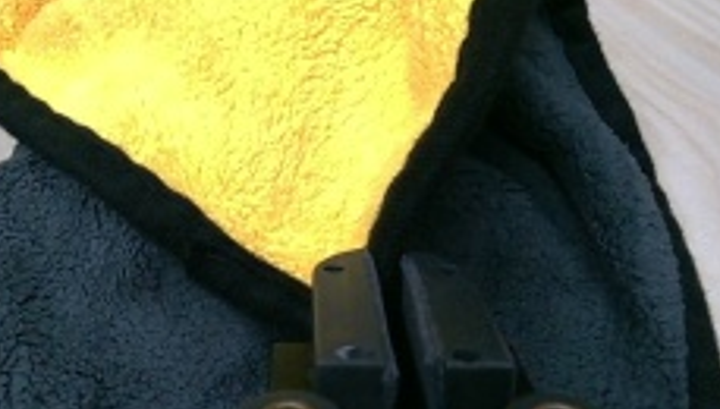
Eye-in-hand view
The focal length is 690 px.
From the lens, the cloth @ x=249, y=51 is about five inches away.
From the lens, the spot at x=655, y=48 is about seven inches away.
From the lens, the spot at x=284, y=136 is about five inches away.
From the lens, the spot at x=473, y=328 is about three inches away.
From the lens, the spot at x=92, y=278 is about four inches away.
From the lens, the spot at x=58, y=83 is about five inches away.
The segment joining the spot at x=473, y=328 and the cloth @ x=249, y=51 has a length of three inches.
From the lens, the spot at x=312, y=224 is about four inches away.
